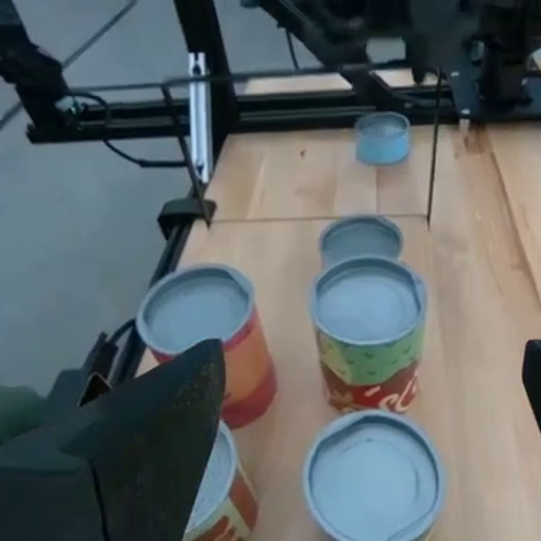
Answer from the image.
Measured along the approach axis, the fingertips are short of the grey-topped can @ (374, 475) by 0.088 meters.
